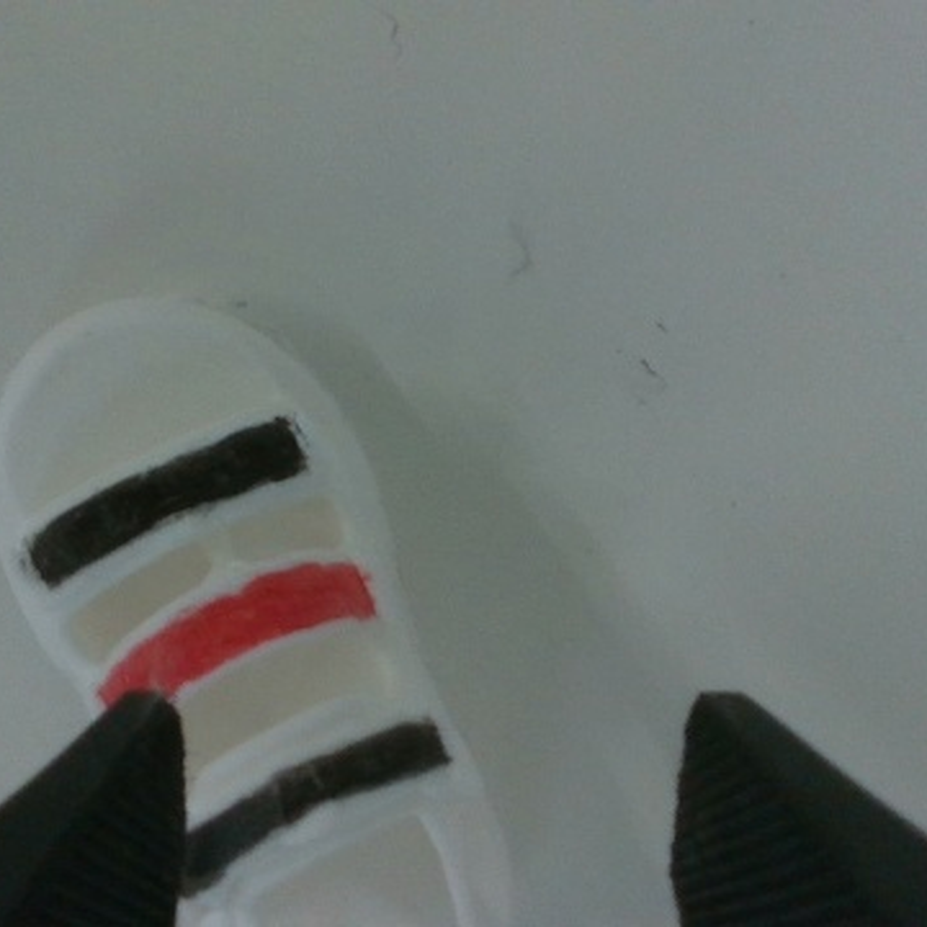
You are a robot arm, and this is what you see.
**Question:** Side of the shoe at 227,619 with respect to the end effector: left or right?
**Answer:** Left.

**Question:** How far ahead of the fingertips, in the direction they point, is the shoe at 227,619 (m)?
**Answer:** 0.05 metres.

